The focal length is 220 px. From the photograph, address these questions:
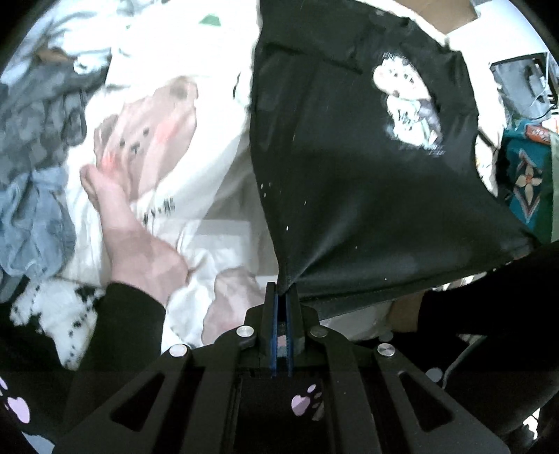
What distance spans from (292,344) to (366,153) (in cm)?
27.2

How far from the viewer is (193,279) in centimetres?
28.4

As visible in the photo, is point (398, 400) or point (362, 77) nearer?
point (398, 400)

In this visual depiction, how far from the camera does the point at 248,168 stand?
30.3cm

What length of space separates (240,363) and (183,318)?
253mm

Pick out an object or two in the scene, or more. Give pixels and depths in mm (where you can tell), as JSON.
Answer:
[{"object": "black T-shirt", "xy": [349, 168], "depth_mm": 257}, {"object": "white bedcover", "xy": [196, 52]}]

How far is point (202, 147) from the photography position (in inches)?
10.60

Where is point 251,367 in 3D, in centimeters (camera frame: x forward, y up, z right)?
(6.5, -4.6, -1.0)

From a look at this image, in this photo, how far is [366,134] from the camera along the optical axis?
0.889ft

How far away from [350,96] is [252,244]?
0.918 ft

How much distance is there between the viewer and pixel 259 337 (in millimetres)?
79

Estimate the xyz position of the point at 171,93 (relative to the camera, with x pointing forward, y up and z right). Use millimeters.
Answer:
(240, 213, -161)

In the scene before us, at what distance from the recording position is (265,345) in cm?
7.4

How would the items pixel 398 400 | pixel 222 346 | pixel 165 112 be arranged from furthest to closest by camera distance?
1. pixel 165 112
2. pixel 222 346
3. pixel 398 400

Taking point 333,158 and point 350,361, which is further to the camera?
point 333,158

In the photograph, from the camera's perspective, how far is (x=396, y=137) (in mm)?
282

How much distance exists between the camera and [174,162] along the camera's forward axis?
0.256m

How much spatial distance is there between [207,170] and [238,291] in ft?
0.600
